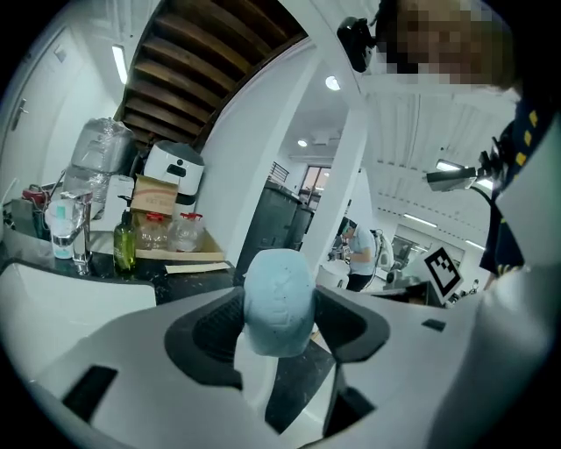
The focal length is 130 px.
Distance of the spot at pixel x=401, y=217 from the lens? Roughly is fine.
It's about 4.3 m away.
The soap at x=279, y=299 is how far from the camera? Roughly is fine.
Looks like 0.1 m.
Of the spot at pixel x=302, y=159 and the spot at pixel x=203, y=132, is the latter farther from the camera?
no
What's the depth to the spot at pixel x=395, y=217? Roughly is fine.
Somewhere near 4.5 m.
